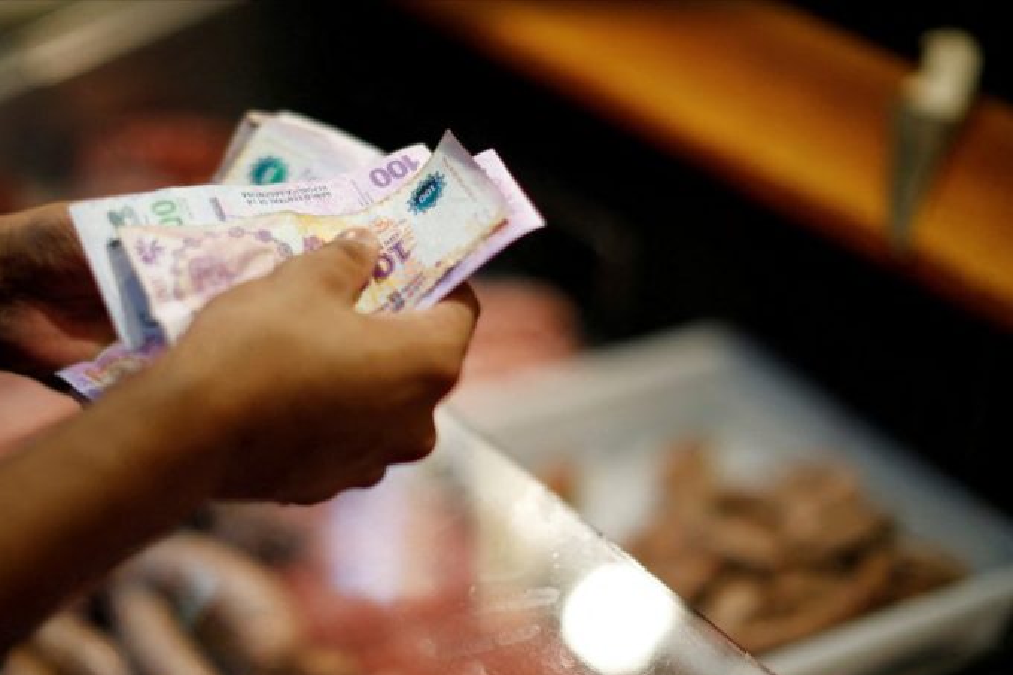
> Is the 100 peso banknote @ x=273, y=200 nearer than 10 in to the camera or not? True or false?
false
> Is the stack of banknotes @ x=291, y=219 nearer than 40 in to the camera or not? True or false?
true
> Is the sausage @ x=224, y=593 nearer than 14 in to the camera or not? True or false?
false
